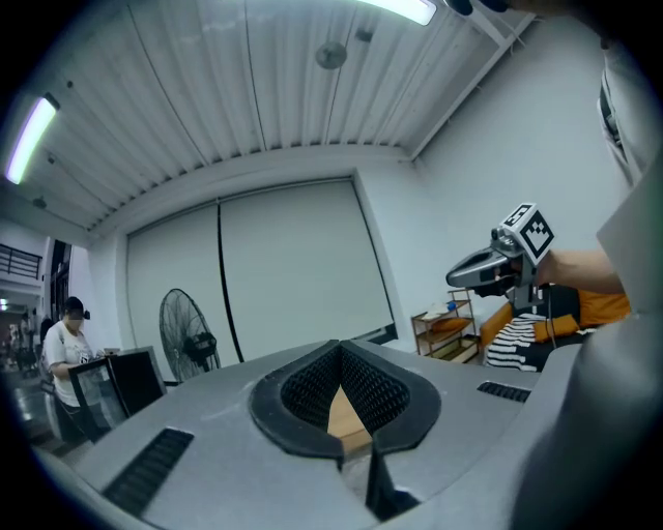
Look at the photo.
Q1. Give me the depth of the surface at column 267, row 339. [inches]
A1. 57.4in

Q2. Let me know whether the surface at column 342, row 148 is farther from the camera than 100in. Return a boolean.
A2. False

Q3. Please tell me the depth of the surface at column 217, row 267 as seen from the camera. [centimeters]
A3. 147.8cm

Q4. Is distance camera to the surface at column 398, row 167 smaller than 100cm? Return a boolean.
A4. False

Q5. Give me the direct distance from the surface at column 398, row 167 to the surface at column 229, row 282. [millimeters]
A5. 2603mm

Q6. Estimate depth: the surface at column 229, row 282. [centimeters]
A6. 148.1cm

